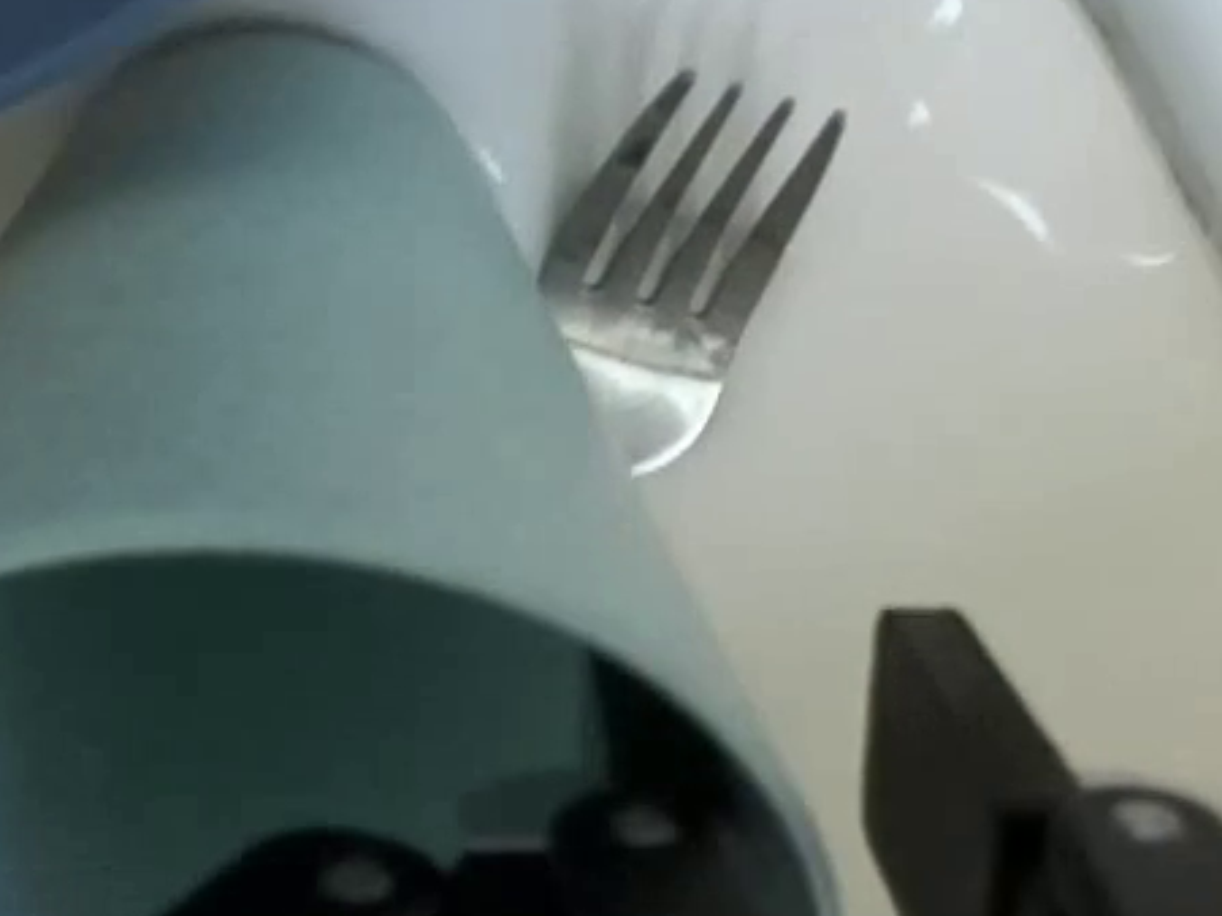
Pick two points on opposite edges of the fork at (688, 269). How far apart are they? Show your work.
True span ≈ 2.6 cm
Opposite edges: (568, 212), (756, 302)
Span in pixels = √((756 - 568)² + (302 - 212)²) = 208 px
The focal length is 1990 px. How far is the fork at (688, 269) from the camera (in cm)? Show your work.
Distance from the camera = focal length · true span / span in pixels = 1990 · 2.6 / 208 = 24.9 cm
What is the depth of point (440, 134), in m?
0.224
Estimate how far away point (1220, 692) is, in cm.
29.3
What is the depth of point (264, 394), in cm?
13.8
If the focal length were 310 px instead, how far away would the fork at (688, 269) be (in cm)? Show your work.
Distance from the camera = focal length · true span / span in pixels = 310 · 2.6 / 208 = 3.9 cm
